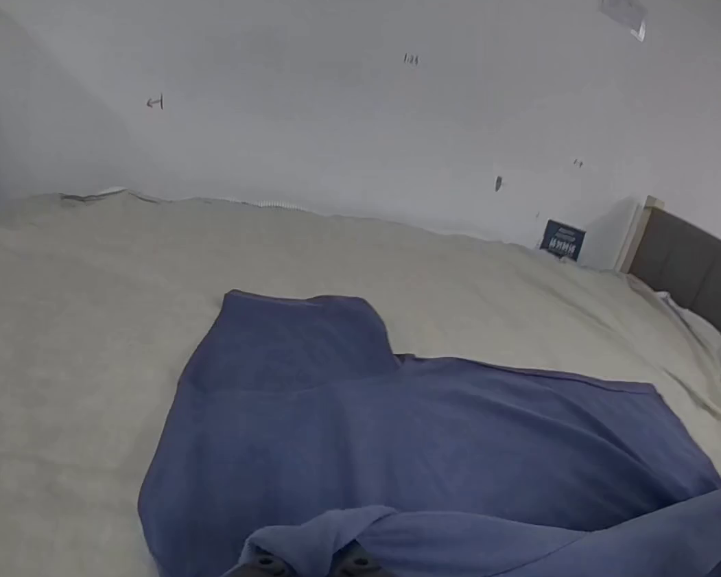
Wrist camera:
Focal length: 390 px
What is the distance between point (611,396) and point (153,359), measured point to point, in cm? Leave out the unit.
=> 54
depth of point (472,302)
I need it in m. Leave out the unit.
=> 0.59
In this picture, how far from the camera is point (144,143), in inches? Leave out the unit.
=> 36
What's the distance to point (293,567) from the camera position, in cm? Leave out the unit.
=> 8
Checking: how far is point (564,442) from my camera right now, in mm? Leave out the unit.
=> 324
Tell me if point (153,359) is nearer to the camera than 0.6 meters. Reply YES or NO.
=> YES.
